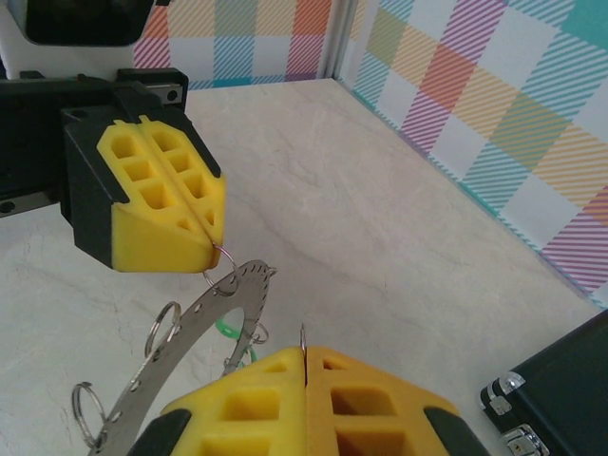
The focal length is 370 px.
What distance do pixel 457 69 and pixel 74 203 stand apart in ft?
2.155

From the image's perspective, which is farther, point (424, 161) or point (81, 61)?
point (424, 161)

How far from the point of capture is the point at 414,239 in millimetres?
534

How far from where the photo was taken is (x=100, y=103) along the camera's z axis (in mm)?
157

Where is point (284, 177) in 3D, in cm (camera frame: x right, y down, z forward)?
(-2.3, -8.1, 57.8)

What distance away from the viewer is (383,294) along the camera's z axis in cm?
45.6

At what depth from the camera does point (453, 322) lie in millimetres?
446

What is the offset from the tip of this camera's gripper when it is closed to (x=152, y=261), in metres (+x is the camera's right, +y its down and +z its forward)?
(-0.058, -0.023, 0.051)

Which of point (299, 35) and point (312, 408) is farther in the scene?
point (299, 35)

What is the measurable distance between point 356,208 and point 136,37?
43.9 centimetres

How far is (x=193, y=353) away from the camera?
36.5 cm

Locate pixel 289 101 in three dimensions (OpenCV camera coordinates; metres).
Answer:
(-0.021, -0.257, 0.747)

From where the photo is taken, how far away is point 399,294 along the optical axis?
1.515 ft

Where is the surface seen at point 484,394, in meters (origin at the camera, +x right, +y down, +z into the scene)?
(0.181, 0.162, 0.363)

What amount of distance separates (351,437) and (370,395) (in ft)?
0.045

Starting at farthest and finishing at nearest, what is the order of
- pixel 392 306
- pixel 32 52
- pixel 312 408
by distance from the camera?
pixel 392 306
pixel 32 52
pixel 312 408

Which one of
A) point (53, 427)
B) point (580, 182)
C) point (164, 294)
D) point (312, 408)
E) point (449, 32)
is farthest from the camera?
point (449, 32)

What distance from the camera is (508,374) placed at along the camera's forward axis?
13.51 inches

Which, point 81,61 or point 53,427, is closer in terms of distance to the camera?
point 81,61

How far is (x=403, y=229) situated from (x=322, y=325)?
211 mm

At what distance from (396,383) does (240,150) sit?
0.567 meters

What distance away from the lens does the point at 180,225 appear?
0.466 feet

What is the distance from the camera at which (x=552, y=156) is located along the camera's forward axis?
0.540 metres

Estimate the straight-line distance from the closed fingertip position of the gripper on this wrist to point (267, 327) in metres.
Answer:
0.316

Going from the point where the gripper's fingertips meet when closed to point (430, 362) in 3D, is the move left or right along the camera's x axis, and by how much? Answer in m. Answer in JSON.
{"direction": "right", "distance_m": 0.142}

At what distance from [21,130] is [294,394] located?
143 mm

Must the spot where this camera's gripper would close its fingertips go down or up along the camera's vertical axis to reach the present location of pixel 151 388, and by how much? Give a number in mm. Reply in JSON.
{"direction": "down", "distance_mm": 26}
